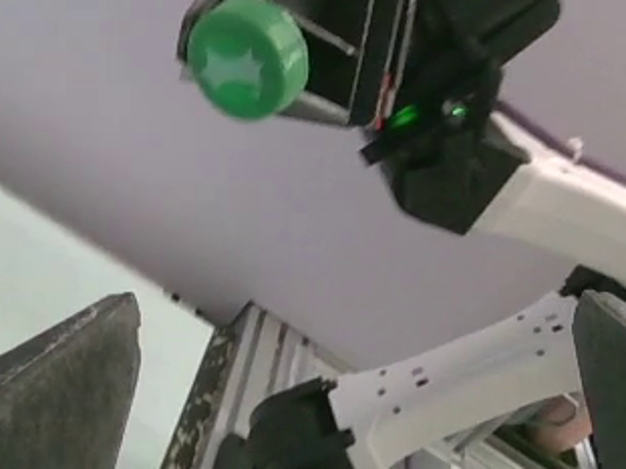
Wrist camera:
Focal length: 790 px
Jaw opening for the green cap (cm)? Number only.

2.9

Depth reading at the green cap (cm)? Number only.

19.4

